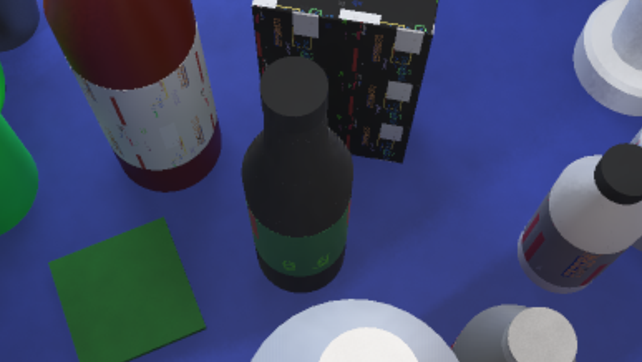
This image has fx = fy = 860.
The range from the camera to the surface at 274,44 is 491 mm.
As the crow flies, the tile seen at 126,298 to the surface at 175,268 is 37 mm.
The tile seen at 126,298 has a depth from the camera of 566 mm.
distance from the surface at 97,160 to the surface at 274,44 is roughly 190 mm
